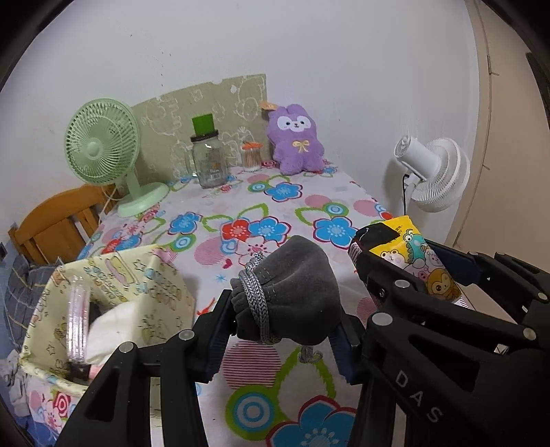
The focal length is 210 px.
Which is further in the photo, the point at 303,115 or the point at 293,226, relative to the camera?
the point at 303,115

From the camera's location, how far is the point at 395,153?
590mm

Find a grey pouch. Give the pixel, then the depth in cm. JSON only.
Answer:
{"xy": [292, 296], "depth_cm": 9.4}

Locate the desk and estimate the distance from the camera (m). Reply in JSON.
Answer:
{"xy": [275, 213], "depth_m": 0.385}

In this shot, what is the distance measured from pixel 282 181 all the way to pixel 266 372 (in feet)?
1.37

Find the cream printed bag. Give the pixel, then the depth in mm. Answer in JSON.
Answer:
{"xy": [103, 299], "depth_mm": 204}

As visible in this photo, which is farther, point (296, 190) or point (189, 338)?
point (296, 190)

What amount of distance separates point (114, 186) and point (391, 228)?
78.9 centimetres

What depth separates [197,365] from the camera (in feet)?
0.20

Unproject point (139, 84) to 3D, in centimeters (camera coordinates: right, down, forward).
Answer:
(-40.6, -45.9, 39.4)

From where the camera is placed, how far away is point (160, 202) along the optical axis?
1.617ft

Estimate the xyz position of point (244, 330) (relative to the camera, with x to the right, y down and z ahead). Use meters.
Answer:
(-0.015, 0.041, 0.090)

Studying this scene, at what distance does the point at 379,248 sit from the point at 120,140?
1.635ft

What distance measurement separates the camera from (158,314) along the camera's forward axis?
147 millimetres

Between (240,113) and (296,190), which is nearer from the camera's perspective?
(296,190)

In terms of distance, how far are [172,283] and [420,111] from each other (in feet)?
3.16

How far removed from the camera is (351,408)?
135mm

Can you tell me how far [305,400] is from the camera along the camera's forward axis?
0.487ft

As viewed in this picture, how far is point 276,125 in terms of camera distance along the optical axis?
1.657 feet

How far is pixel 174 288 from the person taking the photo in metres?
0.19
